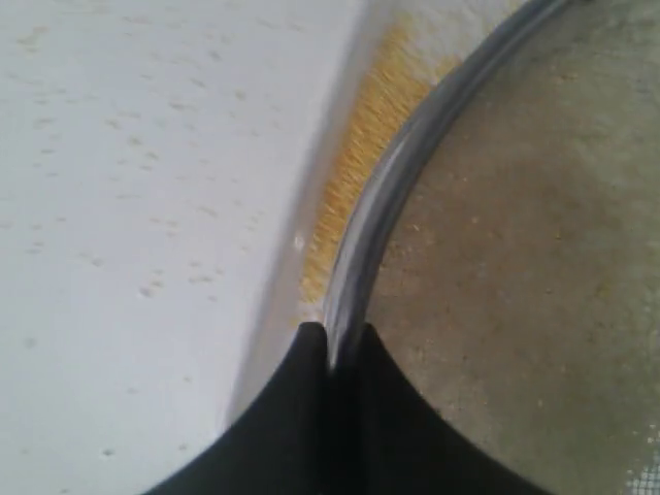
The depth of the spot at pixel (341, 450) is 9.4 cm.
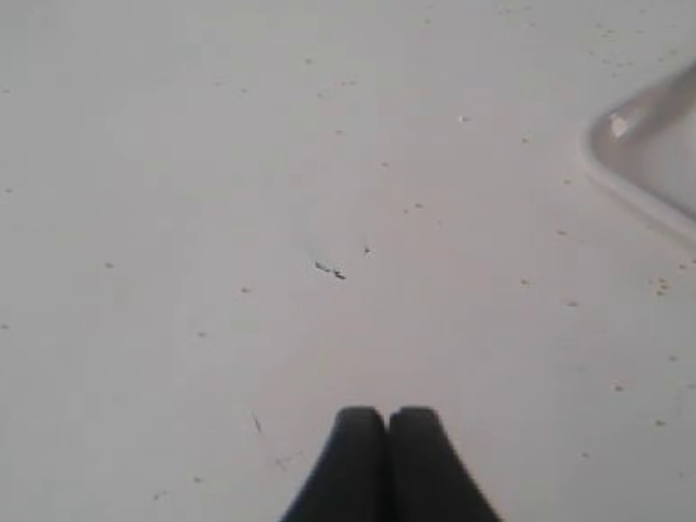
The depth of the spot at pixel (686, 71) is 39.2 cm.
